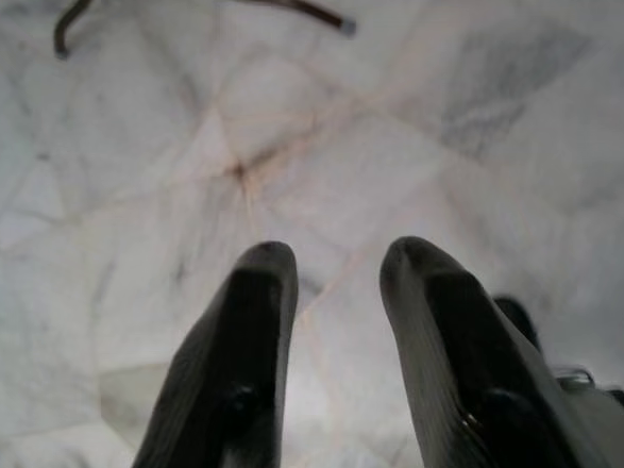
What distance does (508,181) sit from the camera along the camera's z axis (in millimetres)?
668

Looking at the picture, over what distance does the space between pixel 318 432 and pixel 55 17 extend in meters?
1.02

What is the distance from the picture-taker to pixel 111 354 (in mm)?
840

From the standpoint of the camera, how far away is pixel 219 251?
791mm

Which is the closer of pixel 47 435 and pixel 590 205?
pixel 590 205

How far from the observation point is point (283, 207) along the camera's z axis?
2.501ft

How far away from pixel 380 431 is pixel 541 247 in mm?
372

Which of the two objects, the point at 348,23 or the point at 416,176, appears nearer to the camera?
the point at 416,176

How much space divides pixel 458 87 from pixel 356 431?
57.8cm

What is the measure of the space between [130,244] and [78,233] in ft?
0.42

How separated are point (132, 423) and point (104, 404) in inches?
2.79

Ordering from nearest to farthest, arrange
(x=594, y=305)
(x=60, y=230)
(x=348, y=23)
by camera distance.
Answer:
(x=594, y=305) < (x=348, y=23) < (x=60, y=230)

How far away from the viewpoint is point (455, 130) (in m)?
0.70

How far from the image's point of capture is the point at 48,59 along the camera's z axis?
3.087 ft

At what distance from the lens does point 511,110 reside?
2.243 ft

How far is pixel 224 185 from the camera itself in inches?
31.66

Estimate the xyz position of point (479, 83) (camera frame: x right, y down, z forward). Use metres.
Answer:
(0.274, -0.246, 0.706)

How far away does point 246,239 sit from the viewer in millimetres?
777

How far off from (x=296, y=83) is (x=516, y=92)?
1.229 ft

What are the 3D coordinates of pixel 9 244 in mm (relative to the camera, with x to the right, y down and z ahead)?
(-658, 22, 929)

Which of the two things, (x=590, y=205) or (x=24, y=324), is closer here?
(x=590, y=205)

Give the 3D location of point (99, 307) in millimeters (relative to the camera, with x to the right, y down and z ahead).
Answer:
(-423, 147, 855)

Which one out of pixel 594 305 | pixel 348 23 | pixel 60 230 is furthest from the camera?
pixel 60 230
